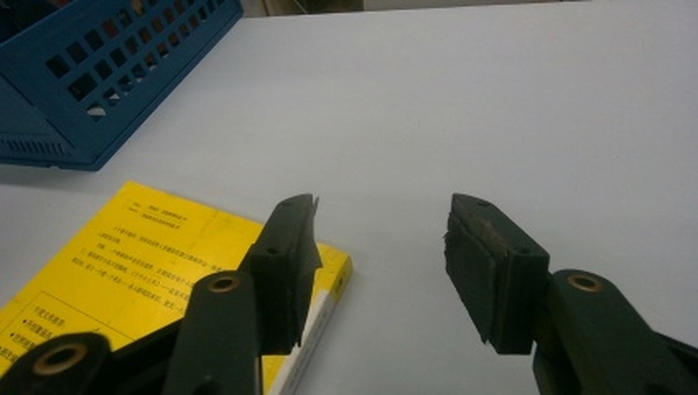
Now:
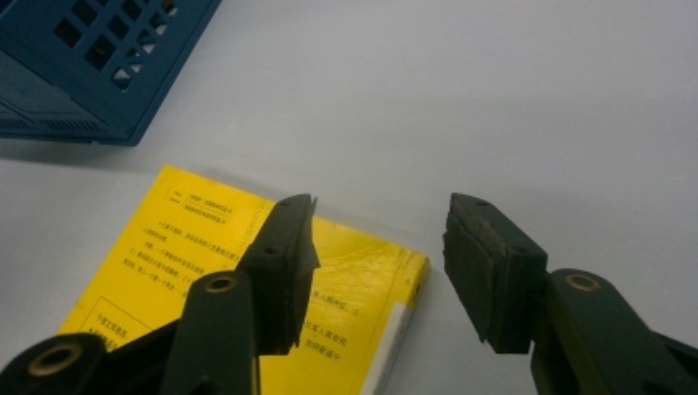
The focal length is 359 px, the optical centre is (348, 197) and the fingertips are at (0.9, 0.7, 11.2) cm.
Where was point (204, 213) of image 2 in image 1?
[160, 220]
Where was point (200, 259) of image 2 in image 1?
[150, 257]
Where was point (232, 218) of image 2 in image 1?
[186, 224]
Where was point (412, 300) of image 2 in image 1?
[334, 294]
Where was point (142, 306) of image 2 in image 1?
[86, 299]
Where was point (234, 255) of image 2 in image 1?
[184, 254]
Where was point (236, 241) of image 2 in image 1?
[188, 242]
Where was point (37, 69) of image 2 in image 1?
[21, 90]
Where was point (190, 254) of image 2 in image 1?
[141, 253]
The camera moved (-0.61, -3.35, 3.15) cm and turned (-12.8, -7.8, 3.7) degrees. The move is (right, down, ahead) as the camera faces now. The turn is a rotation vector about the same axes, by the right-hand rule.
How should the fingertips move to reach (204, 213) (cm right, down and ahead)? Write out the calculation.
Same point in image 1: (160, 220)
Lens distortion: small
Without the rotation = (160, 220) rotated by (12.8, 7.8, -3.7) degrees = (217, 150)
Disparity in y = 150 - 213 = -63 px
Pixels from centre = 150 - 197 = -47 px
Depth = (focal length * move down - pixels from centre * move ahead) / disparity = (359 * (-3.35) - (-47) * 3.15) / (-63) = (-1202.65 - (-148.05)) / (-63) = -1054.6 / (-63) = 16.7 cm
Right of the camera = (x - centre x) * depth / focal length = (204 - 348) * 16.7 / 359 = -6.7 cm
Down from the camera = (y - centre y) * depth / focal length = (213 - 197) * 16.7 / 359 = 0.7 cm
From the fingertips = (right, down, depth) - fingertips = (-6.7, 0.7, 16.7) - (0.9, 0.7, 11.2) = (-7.6, 0.0, 5.5) cm
Between the fingers? no
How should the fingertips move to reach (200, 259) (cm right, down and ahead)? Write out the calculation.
Same point in image 1: (150, 257)
Lens distortion: small
Without the rotation = (150, 257) rotated by (12.8, 7.8, -3.7) degrees = (213, 185)
Disparity in y = 185 - 259 = -74 px
Pixels from centre = 185 - 197 = -12 px
Depth = (focal length * move down - pixels from centre * move ahead) / disparity = (359 * (-3.35) - (-12) * 3.15) / (-74) = (-1202.65 - (-37.8)) / (-74) = -1164.85 / (-74) = 15.7 cm
Right of the camera = (x - centre x) * depth / focal length = (200 - 348) * 15.7 / 359 = -6.5 cm
Down from the camera = (y - centre y) * depth / focal length = (259 - 197) * 15.7 / 359 = 2.7 cm
From the fingertips = (right, down, depth) - fingertips = (-6.5, 2.7, 15.7) - (0.9, 0.7, 11.2) = (-7.4, 2.0, 4.5) cm
Between the fingers? no
